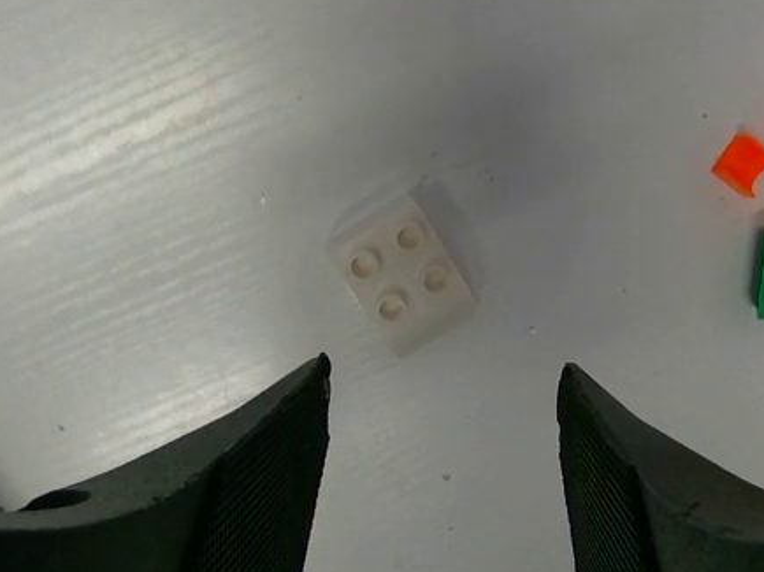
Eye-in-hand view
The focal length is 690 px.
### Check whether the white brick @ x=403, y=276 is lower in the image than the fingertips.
No.

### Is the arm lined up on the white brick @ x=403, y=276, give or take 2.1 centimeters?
No.

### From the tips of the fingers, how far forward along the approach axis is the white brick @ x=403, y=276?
About 7 centimeters along the axis.

